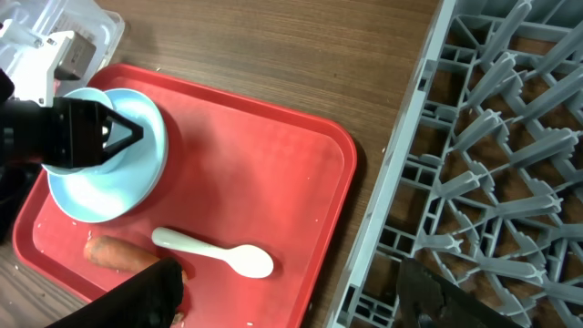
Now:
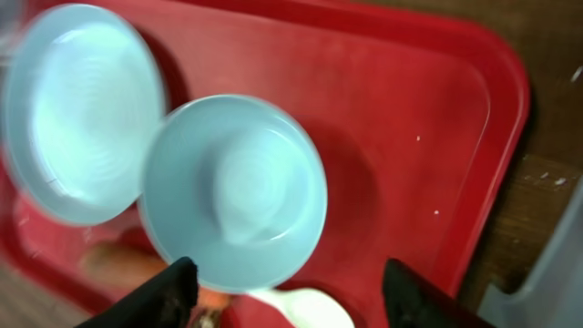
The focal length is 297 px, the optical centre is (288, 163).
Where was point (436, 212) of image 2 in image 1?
[316, 220]
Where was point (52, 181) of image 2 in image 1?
[73, 195]
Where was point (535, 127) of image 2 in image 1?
[365, 174]
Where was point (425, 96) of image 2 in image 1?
[313, 155]
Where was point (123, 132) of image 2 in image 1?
[134, 165]
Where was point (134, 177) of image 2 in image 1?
[135, 194]
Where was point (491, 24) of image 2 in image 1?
[346, 122]
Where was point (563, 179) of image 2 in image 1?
hidden
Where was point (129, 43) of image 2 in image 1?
[151, 112]
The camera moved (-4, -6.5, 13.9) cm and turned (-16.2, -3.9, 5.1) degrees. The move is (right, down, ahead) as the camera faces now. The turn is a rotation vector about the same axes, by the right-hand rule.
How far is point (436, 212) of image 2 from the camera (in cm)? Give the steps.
Same point in image 1: (316, 220)
Lens distortion: small
Corrected for the turn = (316, 220) rotated by (16.2, 3.9, -5.1) degrees = (337, 132)
Parallax in x = 337 - 436 = -99 px
Pixels from centre = 337 - 288 = 49 px
Depth = (focal length * move right - pixels from centre * move ahead) / parallax = (297 * (-4) - 49 * 13.9) / (-99) = (-1188 - 681.1) / (-99) = -1869.1 / (-99) = 18.9 cm
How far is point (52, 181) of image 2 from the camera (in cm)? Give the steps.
Same point in image 1: (73, 195)
Lens distortion: small
Corrected for the turn = (73, 195) rotated by (16.2, 3.9, -5.1) degrees = (102, 128)
Parallax in y = 128 - 181 = -53 px
Pixels from centre = 128 - 163 = -35 px
Depth = (focal length * move down - pixels from centre * move ahead) / parallax = (297 * (-6.5) - (-35) * 13.9) / (-53) = (-1930.5 - (-486.5)) / (-53) = -1444 / (-53) = 27.2 cm
